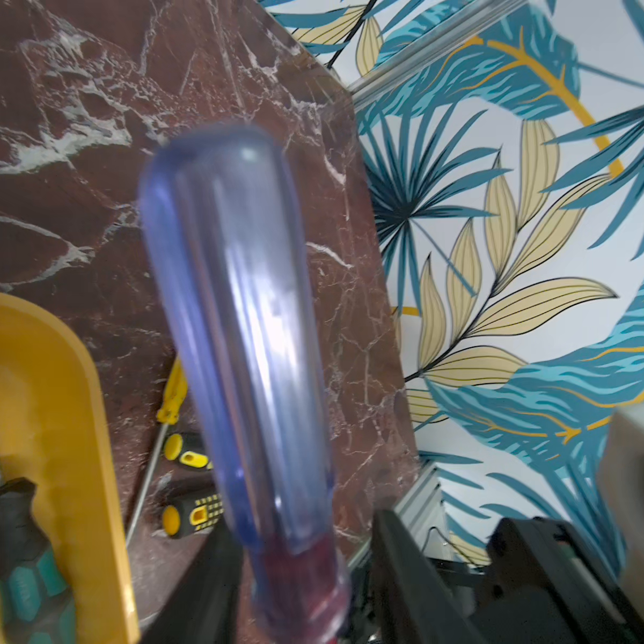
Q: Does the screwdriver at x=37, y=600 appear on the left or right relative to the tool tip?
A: Aligning the TCP with the screwdriver at x=37, y=600 requires a shift to the left.
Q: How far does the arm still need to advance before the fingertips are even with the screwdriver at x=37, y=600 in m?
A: Ignoring sideways offset, the screwdriver at x=37, y=600 is ahead of the fingertips along the tool axis by 0.040 m.
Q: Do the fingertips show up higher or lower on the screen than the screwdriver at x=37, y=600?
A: In the photo, the fingertips appear higher than the screwdriver at x=37, y=600.
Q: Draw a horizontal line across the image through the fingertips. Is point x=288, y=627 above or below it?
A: In the image, point x=288, y=627 is below the fingertips.
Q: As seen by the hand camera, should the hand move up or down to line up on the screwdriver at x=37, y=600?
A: To point straight at the screwdriver at x=37, y=600, the robot's hand shifts in its camera picture down.
